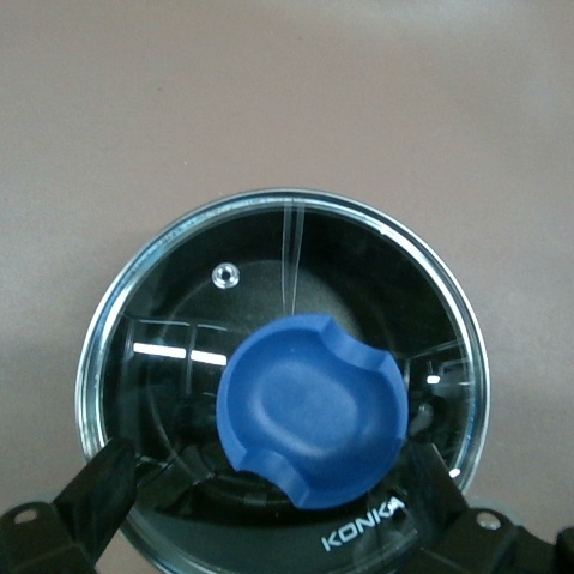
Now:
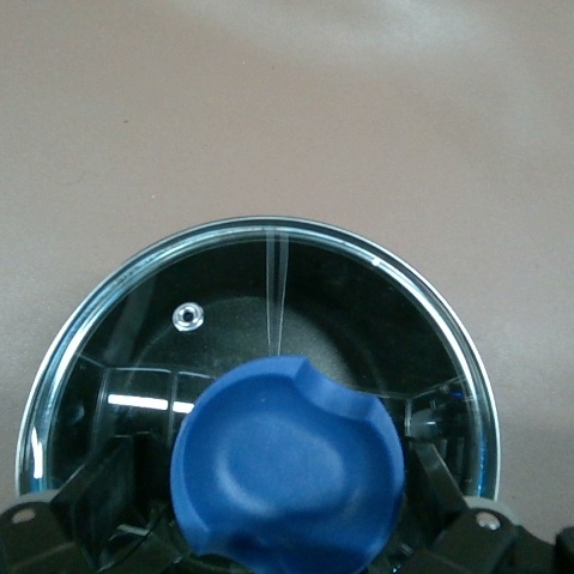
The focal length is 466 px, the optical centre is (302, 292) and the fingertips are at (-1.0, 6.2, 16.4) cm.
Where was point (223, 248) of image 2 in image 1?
[256, 216]
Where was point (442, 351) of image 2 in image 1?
[445, 317]
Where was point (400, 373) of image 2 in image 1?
[408, 334]
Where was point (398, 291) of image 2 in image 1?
[410, 262]
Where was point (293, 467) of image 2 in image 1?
[315, 406]
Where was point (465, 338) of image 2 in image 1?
[466, 307]
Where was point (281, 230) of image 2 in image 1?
[308, 202]
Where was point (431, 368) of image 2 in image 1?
[435, 331]
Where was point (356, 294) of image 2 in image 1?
[373, 263]
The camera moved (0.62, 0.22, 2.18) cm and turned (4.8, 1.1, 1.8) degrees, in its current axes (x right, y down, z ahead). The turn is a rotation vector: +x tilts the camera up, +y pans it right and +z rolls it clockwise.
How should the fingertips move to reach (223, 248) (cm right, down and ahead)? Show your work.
In image 1: (256, 216)
Lens distortion: small
Without the rotation = (256, 216) rotated by (-4.8, -1.1, -1.8) degrees = (246, 257)
Disparity in x = 246 − 223 = 23 px
Pixels from centre = 246 − 302 = -56 px
Depth = (focal length × move right − pixels from centre × move ahead) / disparity = (466 × 0.62 − (-56) × 2.18) / 23 = (288.92 − (-122.08)) / 23 = 411 / 23 = 17.9 cm
Right of the camera = (x − centre x) × depth / focal length = (223 − 302) × 17.9 / 466 = -3.0 cm
Down from the camera = (y − centre y) × depth / focal length = (248 − 292) × 17.9 / 466 = -1.7 cm
From the fingertips = (right, down, depth) − fingertips = (-3.0, -1.7, 17.9) − (-1.0, 6.2, 16.4) = (-2.0, -7.9, 1.5) cm
Between the fingers? no
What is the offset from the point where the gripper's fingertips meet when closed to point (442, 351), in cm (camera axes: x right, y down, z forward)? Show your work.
In image 1: (445, 317)
Lens distortion: small
Without the rotation = (445, 317) rotated by (-4.8, -1.1, -1.8) degrees = (438, 352)
Disparity in x = 438 − 442 = -4 px, too small to triangulate
Depth ≈ 18.4 cm
Right of the camera = (x − centre x) × depth / focal length = (442 − 302) × 18.4 / 466 = 5.5 cm
Down from the camera = (y − centre y) × depth / focal length = (351 − 292) × 18.4 / 466 = 2.3 cm
From the fingertips = (right, down, depth) − fingertips = (5.5, 2.3, 18.4) − (-1.0, 6.2, 16.4) = (6.5, -3.9, 2.0) cm
Between the fingers? no
